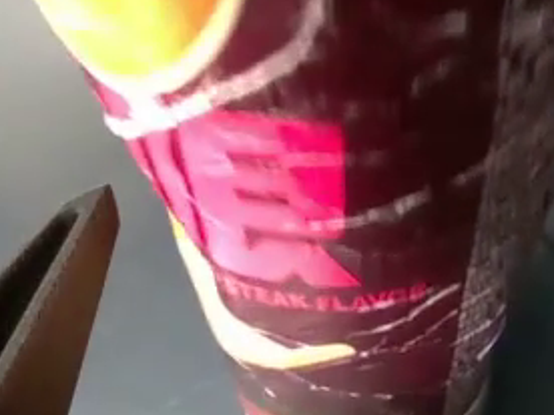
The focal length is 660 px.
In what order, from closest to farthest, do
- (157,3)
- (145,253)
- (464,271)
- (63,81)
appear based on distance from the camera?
(157,3)
(464,271)
(145,253)
(63,81)

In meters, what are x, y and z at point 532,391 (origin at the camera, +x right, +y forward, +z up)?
(0.071, 0.176, -0.051)

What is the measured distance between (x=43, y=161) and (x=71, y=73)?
49mm

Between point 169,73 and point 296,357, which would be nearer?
point 169,73

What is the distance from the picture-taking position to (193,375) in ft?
0.651

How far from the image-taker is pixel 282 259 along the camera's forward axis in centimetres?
7.5

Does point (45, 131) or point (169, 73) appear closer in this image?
point (169, 73)

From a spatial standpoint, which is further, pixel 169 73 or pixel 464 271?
pixel 464 271

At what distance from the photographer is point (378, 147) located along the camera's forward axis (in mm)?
61

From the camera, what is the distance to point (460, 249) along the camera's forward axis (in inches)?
3.01

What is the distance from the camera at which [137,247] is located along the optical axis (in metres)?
0.229

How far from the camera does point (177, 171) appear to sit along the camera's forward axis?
0.230 ft

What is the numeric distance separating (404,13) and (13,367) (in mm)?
65

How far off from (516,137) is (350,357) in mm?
39

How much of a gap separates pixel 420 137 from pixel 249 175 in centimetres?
1.7

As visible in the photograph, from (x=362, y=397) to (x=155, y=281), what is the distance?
131mm

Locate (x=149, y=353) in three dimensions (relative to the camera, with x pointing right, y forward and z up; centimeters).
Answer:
(-3.9, 20.5, -4.6)

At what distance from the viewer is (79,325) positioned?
10.7 cm

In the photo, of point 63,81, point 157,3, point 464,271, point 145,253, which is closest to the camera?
point 157,3

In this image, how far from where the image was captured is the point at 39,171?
25.9 centimetres

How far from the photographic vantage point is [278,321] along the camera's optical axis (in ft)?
0.279

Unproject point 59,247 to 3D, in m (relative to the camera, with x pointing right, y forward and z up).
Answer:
(-0.034, 0.107, -0.006)
